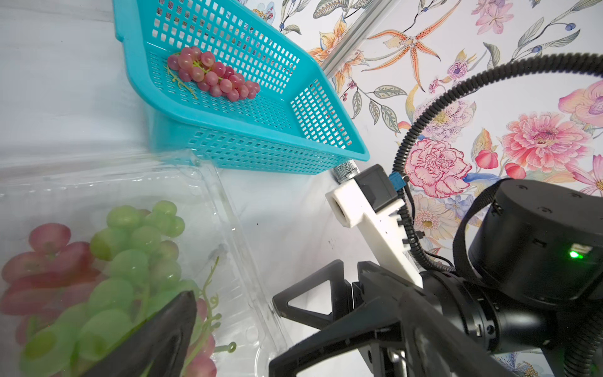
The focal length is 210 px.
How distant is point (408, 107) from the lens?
57.0 cm

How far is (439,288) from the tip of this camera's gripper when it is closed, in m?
0.124

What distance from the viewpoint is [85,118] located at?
0.201m

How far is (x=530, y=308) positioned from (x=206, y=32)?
0.454m

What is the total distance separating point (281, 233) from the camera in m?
0.293

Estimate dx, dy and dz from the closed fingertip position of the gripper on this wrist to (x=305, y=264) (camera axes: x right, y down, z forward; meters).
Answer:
(0.009, 0.054, 0.197)

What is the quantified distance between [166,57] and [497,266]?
431 millimetres

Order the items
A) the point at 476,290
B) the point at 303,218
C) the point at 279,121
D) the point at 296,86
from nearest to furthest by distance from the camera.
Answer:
the point at 476,290
the point at 303,218
the point at 279,121
the point at 296,86

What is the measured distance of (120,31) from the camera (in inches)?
5.74

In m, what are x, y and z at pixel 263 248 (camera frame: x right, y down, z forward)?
(-0.044, 0.075, 0.260)

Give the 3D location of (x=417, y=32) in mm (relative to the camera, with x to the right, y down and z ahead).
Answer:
(305, -364, 540)

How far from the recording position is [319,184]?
420 millimetres

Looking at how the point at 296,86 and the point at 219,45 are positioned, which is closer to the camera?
the point at 219,45

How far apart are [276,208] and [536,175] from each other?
54.9 cm

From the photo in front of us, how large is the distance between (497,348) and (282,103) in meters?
0.468

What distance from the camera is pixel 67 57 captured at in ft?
0.718

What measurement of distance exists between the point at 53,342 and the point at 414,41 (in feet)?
2.415

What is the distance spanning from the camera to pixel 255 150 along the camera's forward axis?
0.241 m

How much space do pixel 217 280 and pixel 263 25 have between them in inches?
14.73

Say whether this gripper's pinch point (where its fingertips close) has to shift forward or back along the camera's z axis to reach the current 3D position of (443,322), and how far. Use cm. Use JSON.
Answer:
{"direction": "back", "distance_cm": 2.2}

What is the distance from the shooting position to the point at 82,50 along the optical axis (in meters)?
0.234

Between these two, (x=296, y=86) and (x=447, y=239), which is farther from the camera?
(x=447, y=239)

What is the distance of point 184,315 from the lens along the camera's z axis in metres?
0.087

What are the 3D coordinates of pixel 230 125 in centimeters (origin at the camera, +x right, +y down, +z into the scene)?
(-5.6, -4.5, 17.2)

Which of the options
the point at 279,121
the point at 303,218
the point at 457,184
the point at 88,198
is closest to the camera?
the point at 88,198

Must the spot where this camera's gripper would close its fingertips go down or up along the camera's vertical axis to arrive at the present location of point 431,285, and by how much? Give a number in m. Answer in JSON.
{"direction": "down", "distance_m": 0.022}

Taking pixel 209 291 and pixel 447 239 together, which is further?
pixel 447 239
